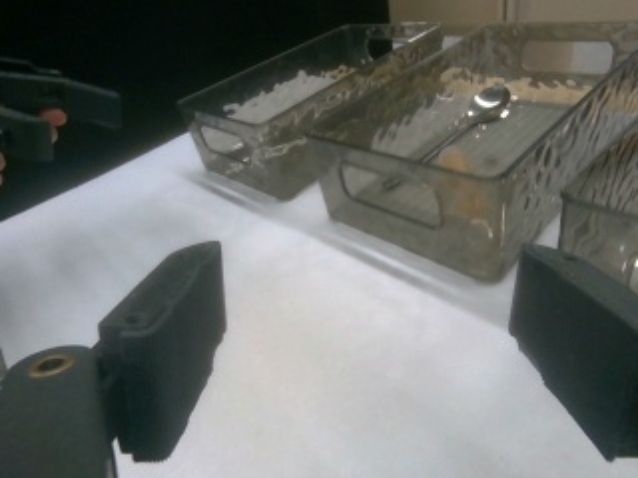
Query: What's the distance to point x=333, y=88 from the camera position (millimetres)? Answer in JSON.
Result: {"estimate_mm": 384}
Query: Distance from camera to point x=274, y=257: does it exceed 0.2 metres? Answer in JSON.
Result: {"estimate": true}
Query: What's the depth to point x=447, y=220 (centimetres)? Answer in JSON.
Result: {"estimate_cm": 24.9}
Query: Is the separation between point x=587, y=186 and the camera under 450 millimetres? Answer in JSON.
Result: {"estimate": true}
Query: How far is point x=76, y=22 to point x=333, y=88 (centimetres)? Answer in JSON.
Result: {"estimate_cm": 65.3}
